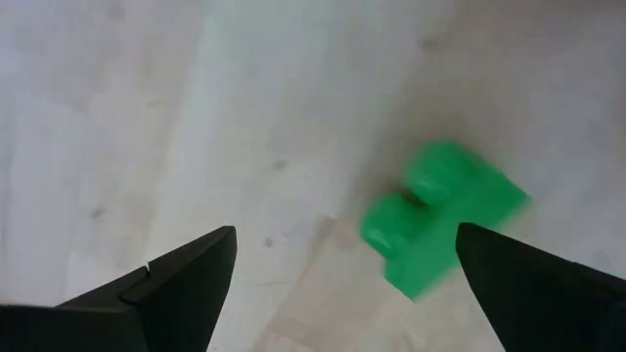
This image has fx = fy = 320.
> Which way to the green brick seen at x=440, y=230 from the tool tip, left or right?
right
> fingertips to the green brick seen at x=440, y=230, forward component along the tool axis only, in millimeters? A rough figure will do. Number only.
20
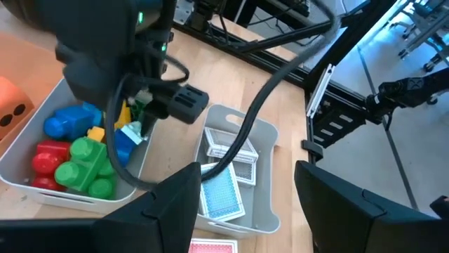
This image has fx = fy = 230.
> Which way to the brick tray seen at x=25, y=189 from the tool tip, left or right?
left
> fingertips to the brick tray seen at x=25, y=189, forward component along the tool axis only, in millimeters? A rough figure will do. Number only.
99
